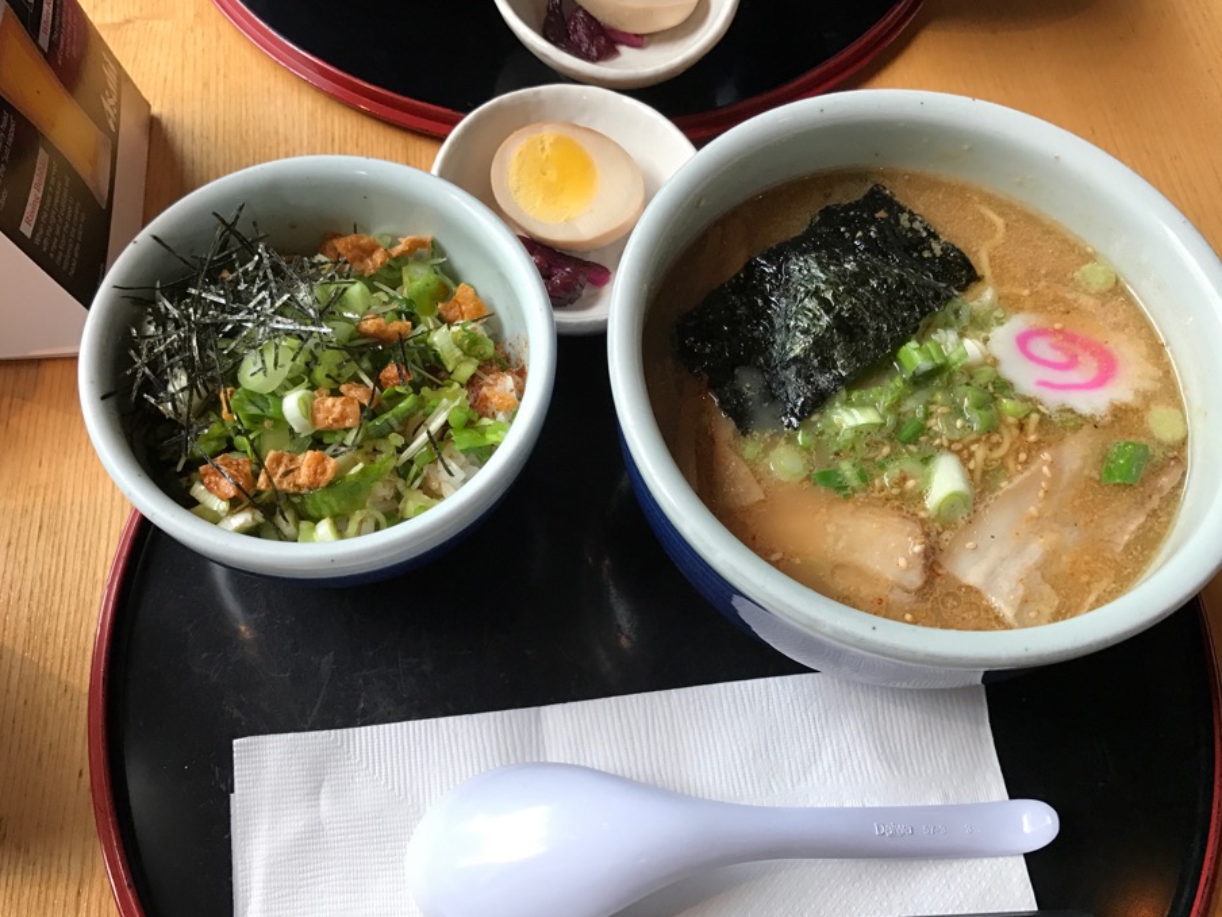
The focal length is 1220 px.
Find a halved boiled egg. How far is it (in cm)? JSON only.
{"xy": [567, 185], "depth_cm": 41.7}
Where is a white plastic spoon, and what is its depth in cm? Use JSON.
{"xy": [650, 841], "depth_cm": 31.3}
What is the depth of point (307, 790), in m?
0.332
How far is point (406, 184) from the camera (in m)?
0.356
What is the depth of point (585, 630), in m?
0.361
